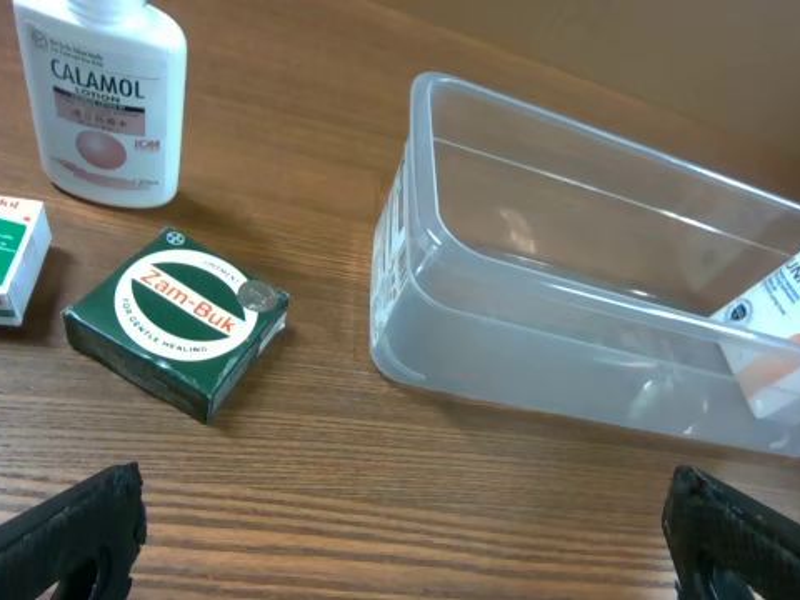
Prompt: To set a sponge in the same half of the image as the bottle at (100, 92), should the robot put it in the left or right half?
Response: left

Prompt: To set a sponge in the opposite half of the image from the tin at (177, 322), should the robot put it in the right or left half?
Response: right

